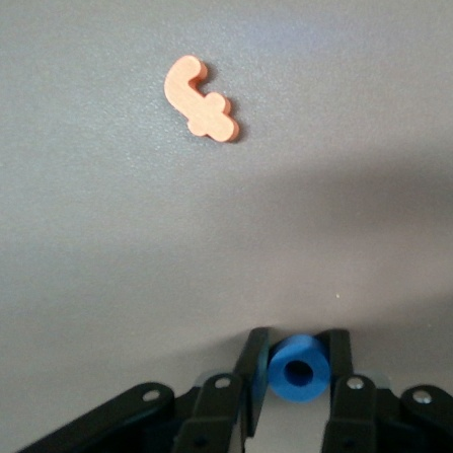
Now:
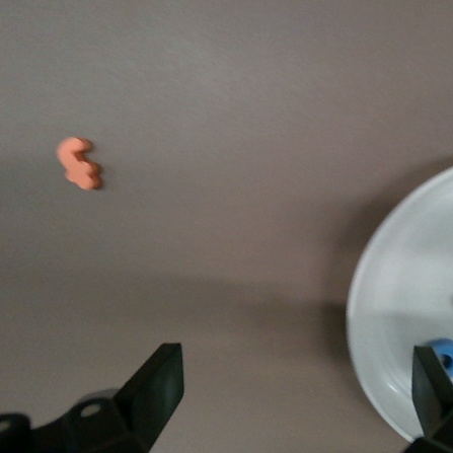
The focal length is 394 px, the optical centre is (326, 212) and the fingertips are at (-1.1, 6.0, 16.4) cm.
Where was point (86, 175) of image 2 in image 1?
[215, 117]
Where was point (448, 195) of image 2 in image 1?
out of view
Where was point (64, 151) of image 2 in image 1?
[175, 82]
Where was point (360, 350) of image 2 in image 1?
out of view
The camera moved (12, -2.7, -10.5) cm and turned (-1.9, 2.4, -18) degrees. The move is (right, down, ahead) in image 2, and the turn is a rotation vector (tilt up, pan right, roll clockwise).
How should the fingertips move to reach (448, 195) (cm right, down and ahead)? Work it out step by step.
Same point in image 1: out of view, so can't triangulate
Estimated depth ≈ 22.9 cm
Right of the camera = (x - centre x) · depth / focal length = (448 - 326) · 22.9 / 394 = 7.1 cm
Down from the camera = (y - centre y) · depth / focal length = (195 - 212) · 22.9 / 394 = -1.0 cm
Offset = (right, down, depth) - fingertips = (7.1, -1.0, 22.9) - (-1.1, 6.0, 16.4) = (8.2, -7.0, 6.5) cm
Between the fingers? no
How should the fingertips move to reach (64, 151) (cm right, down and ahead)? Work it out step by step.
Same point in image 1: (175, 82)
Lens distortion: small
Corrected for the turn = (175, 82) rotated by (1.9, -2.4, 18) degrees = (205, 21)
Disparity in x = 205 - 64 = 141 px
Pixels from centre = 205 - 326 = -121 px
Depth = (focal length · move right - pixels from centre · move ahead) / disparity = (394 · 12 - (-121) · (-10.5)) / 141 = (4728 - 1270.5) / 141 = 3457.5 / 141 = 24.5 cm
Right of the camera ≈ -16.6 cm
Down from the camera ≈ -3.8 cm
Offset = (right, down, depth) - fingertips = (-16.6, -3.8, 24.5) - (-1.1, 6.0, 16.4) = (-15.5, -9.8, 8.1) cm
Between the fingers? no
